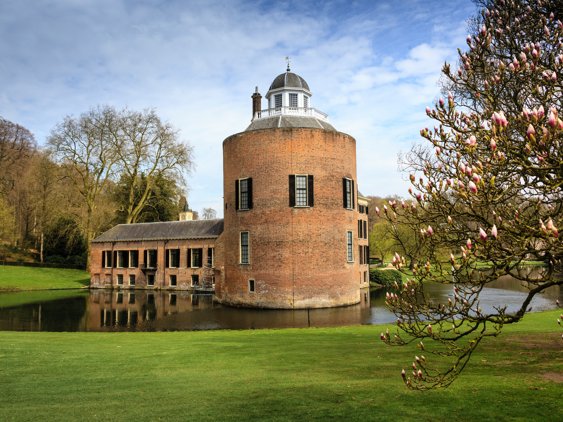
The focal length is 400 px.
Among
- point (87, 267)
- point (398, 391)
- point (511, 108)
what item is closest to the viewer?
point (398, 391)

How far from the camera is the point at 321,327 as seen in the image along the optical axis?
16.7 metres

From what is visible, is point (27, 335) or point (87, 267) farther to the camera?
point (87, 267)

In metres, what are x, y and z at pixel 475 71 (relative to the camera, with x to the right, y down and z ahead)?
(2.92, -2.09, 5.97)

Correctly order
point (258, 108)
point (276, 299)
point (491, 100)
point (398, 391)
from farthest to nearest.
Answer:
point (258, 108)
point (276, 299)
point (398, 391)
point (491, 100)

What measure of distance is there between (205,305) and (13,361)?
16114 millimetres

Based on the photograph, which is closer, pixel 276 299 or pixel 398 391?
pixel 398 391

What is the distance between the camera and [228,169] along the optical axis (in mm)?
25267

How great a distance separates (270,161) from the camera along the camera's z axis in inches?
918

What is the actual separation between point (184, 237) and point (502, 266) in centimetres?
3218

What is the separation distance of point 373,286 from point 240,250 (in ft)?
56.3

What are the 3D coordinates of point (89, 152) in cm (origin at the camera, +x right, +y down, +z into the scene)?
(-1956, -596, 4153)

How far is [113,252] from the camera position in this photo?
38.0 m

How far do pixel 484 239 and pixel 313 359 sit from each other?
6724 millimetres

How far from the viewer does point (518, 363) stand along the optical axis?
316 inches

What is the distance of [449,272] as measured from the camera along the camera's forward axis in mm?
4205

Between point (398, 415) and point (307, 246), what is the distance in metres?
17.3

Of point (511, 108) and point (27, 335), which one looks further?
point (27, 335)

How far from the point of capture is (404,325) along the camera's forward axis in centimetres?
470

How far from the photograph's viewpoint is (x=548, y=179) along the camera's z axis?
13.4 ft

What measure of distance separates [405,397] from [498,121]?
15.0ft

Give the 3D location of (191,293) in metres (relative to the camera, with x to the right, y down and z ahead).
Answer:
(-7.03, 6.49, 31.82)

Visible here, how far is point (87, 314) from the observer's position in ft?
70.4
